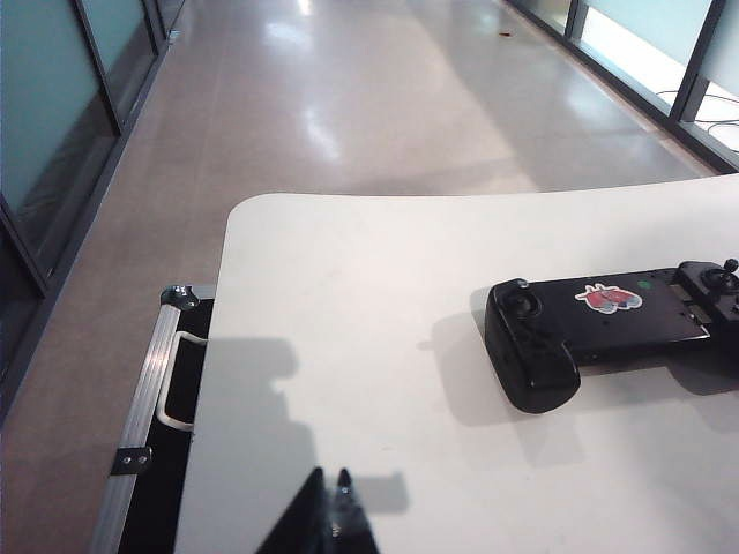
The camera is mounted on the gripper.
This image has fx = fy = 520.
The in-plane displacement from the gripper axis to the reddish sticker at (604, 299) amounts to 188 millimetres to the right and 141 millimetres down.
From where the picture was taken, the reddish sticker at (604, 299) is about 424 millimetres away.
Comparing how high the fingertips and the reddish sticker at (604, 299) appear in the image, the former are lower.
